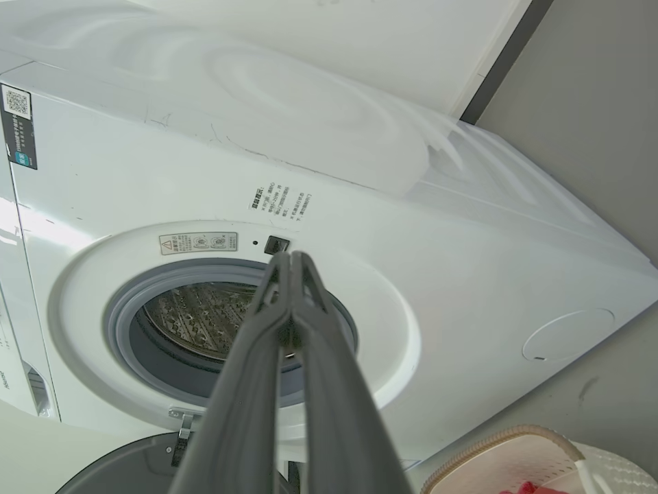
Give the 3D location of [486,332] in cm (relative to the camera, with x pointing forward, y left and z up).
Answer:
(44.1, -19.1, -10.5)

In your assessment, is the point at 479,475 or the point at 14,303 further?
the point at 479,475

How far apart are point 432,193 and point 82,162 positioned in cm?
31.5

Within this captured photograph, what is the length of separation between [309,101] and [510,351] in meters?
0.425

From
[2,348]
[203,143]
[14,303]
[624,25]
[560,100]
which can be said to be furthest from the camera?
[560,100]

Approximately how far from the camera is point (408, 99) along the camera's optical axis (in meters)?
0.846

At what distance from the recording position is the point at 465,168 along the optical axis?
47.3cm

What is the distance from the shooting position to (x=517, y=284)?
0.391m

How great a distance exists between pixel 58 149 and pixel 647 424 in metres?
0.695

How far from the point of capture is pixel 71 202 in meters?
0.272

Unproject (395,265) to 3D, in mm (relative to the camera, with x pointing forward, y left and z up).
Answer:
(353, -66, -18)

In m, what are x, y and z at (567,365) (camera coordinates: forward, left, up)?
(0.516, -0.336, -0.168)

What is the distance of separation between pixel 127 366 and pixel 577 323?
1.992 feet

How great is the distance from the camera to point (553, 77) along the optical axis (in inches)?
27.69

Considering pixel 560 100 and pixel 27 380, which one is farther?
pixel 560 100

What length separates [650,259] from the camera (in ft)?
1.582

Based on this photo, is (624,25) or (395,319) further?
(624,25)

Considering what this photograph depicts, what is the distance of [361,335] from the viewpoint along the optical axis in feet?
1.505

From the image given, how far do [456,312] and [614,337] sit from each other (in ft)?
0.855

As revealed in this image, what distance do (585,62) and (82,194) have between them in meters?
0.823

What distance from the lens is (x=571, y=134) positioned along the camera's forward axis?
2.104ft

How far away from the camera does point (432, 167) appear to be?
0.418 m

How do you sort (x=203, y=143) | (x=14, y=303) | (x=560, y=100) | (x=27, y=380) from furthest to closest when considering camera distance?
(x=560, y=100) > (x=27, y=380) > (x=14, y=303) > (x=203, y=143)
